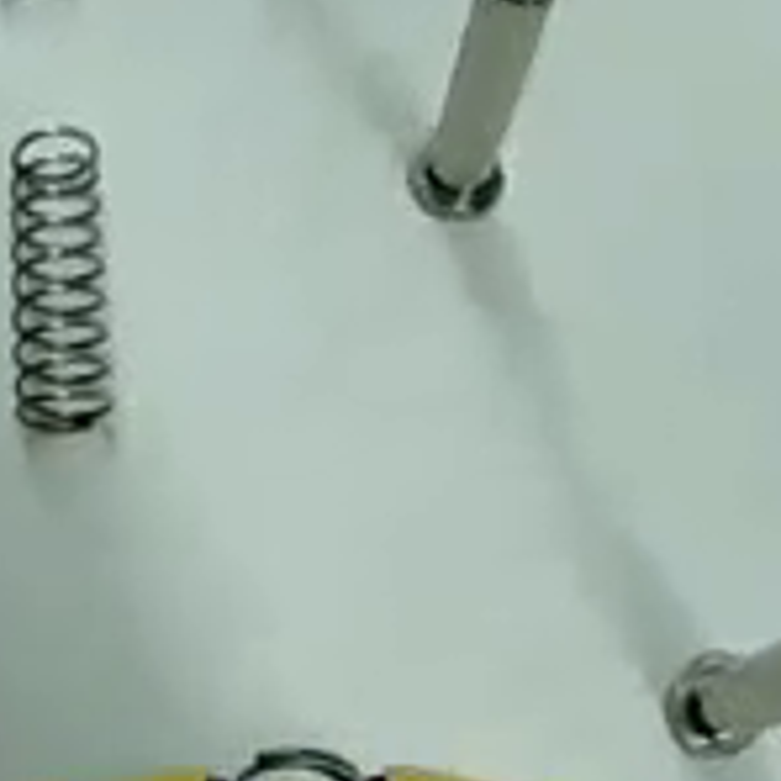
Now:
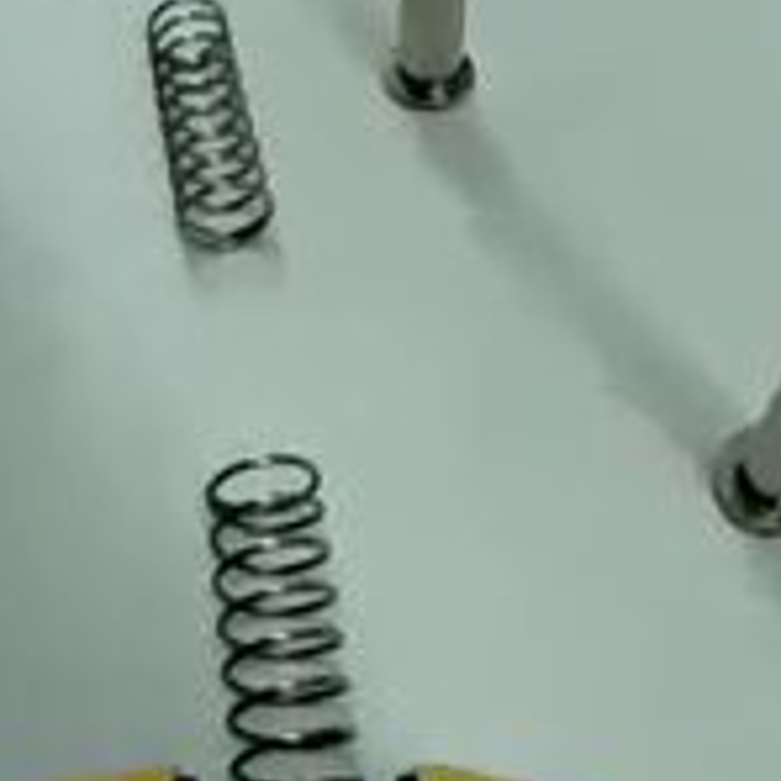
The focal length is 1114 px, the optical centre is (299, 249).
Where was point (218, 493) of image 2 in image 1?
[19, 158]
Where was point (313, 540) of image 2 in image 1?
[89, 196]
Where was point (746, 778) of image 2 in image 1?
[412, 411]
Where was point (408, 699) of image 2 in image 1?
[147, 327]
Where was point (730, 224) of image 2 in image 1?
out of view
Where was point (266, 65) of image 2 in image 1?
out of view
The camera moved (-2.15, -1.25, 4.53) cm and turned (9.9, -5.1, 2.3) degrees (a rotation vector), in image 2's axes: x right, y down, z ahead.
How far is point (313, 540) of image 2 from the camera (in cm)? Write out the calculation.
Same point in image 1: (89, 196)
Lens distortion: small
With the camera's turn undone = (89, 196) rotated by (-9.9, 5.1, -2.3) degrees = (191, 395)
Shift in y = 395 - 540 = -145 px
Pixels from centre = 395 - 249 = 146 px
Depth = (focal length * move down - pixels from centre * move ahead) / shift = (1114 * (-1.25) - 146 * 4.53) / (-145) = (-1392.5 - 661.38) / (-145) = -2053.88 / (-145) = 14.2 cm
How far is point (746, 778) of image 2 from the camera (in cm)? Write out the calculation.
Same point in image 1: (412, 411)
Lens distortion: too large to triangulate
Estimated depth ≈ 12.2 cm
